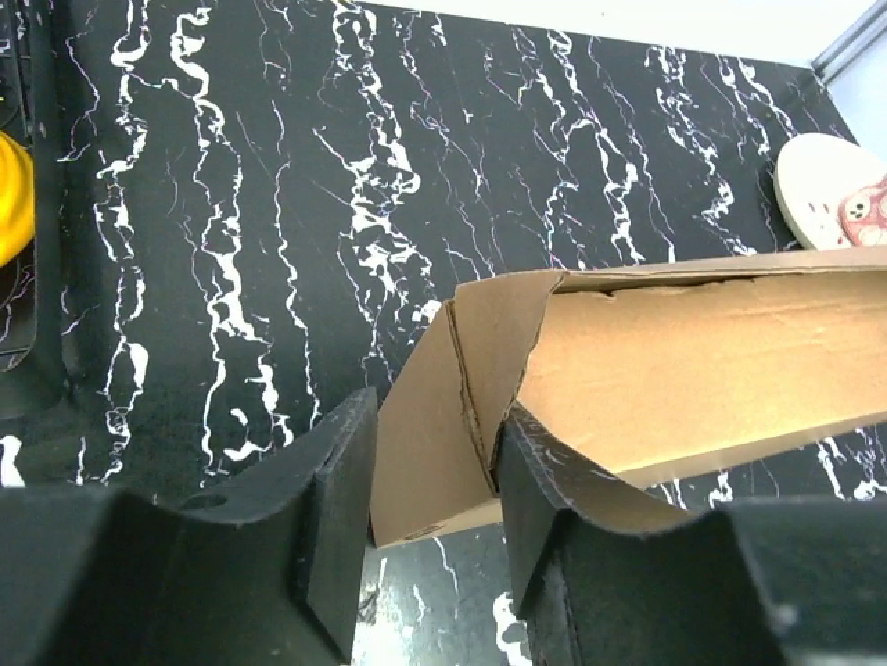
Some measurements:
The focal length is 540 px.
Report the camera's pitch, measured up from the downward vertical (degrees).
30 deg
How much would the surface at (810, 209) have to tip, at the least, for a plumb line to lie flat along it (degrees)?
89 deg
